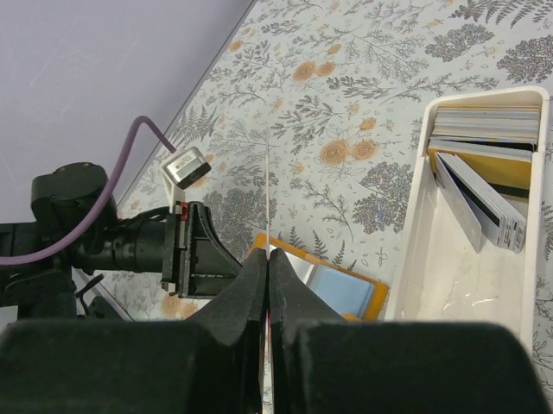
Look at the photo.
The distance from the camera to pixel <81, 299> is 0.59 m.
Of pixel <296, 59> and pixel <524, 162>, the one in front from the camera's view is pixel <524, 162>.
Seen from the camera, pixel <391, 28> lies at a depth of 0.53 m.
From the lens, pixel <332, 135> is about 0.50 m away.
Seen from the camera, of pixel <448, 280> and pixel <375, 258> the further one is pixel <375, 258>.
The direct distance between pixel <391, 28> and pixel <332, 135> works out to 0.18 m.
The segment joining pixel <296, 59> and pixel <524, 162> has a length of 0.41 m.
